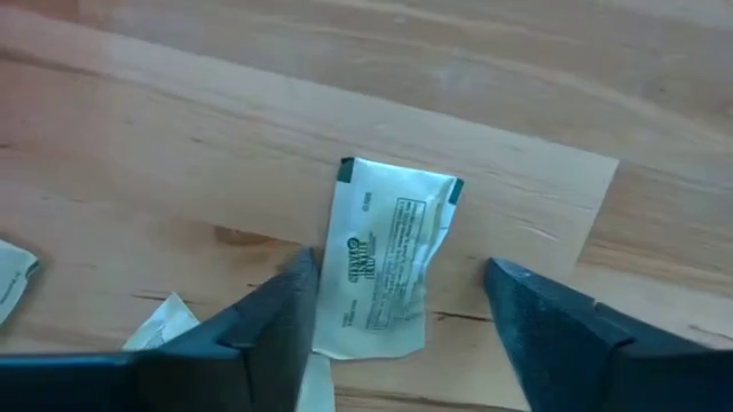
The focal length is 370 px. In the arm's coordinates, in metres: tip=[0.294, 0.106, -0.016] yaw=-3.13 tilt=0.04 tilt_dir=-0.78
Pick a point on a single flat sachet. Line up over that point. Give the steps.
Single flat sachet: pixel (384, 245)
Going straight down, the gripper lands at: (407, 270)
Offset right in the picture ~ -0.007 m
Offset up in the picture ~ 0.010 m
Picture right, in the arm's axes = (cos(yaw), sin(yaw)) = (cos(-3.13), sin(-3.13)) = (-1.000, -0.012)
Picture up, in the arm's axes = (-sin(yaw), cos(yaw)) = (0.012, -1.000)
Move = offset right * picture right + offset up * picture up = -0.007 * (-1.000, -0.012) + 0.010 * (0.012, -1.000) = (0.007, -0.010) m
New position = tip + move = (0.294, 0.106) + (0.007, -0.010) = (0.301, 0.096) m
Length of the move = sqrt(0.007**2 + (-0.010)**2) = 0.012 m
Lined up to begin with (within 0.02 m)? 0.012 < 0.02, so yes
